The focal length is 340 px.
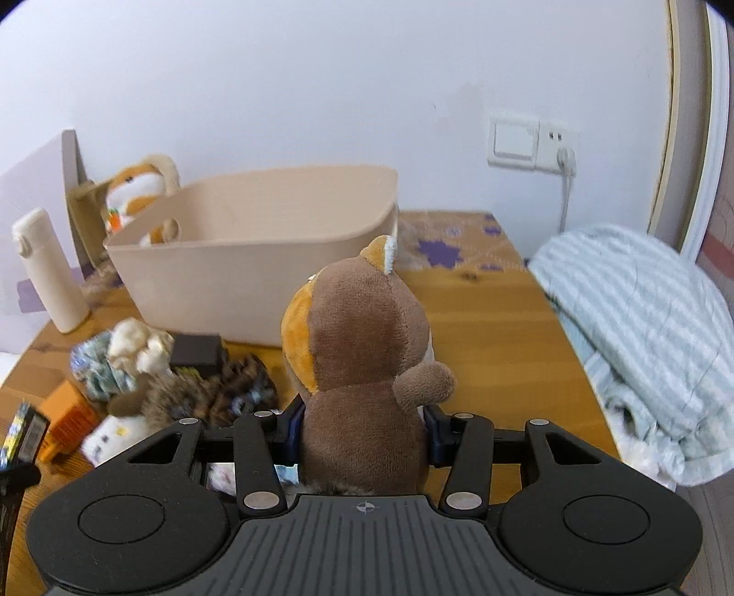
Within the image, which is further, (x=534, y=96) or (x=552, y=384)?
(x=534, y=96)

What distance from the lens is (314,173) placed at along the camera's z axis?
1.261ft

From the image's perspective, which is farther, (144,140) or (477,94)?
(144,140)

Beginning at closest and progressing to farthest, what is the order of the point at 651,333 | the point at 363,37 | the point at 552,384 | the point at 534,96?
1. the point at 552,384
2. the point at 651,333
3. the point at 363,37
4. the point at 534,96

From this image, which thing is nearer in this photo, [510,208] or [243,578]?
[243,578]

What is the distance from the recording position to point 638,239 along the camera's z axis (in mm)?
364

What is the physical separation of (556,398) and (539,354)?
53mm

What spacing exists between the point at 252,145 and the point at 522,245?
0.516 metres

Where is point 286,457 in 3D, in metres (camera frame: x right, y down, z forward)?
(-0.024, 0.040, 0.095)

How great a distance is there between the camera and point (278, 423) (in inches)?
4.05

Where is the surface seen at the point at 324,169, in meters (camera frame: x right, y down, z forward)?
(-0.050, -0.183, 0.379)

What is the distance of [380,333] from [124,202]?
1.592 ft

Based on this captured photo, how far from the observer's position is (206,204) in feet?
1.385

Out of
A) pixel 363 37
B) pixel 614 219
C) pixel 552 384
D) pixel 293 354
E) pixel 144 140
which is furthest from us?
pixel 614 219

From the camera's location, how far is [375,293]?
0.108m

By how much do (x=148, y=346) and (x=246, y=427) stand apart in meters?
0.233

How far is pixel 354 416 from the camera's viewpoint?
0.099 meters

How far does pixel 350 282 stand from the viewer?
11.0 cm

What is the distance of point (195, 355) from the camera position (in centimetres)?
23.8

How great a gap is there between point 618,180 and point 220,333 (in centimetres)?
70.0

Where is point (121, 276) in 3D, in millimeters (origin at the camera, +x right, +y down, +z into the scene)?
(-249, -47, 282)

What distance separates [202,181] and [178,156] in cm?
18.2

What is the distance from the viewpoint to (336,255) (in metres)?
0.225
